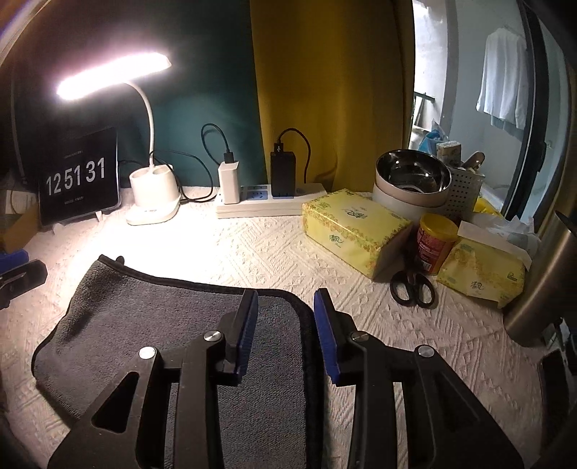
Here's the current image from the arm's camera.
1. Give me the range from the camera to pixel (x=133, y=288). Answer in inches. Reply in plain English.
Pixel (x=133, y=288) appears at a camera distance of 8.0 in.
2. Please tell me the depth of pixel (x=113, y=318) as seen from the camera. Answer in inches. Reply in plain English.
Pixel (x=113, y=318) has a depth from the camera of 6.7 in.
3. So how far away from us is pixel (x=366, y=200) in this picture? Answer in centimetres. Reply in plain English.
Pixel (x=366, y=200) sits 29.4 cm from the camera.
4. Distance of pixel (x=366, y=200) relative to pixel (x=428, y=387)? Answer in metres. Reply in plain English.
The distance from pixel (x=428, y=387) to pixel (x=366, y=200) is 0.275 m.
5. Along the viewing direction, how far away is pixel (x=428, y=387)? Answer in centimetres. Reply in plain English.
Seen from the camera, pixel (x=428, y=387) lies at a depth of 4.5 cm.
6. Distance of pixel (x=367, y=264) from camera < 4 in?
no
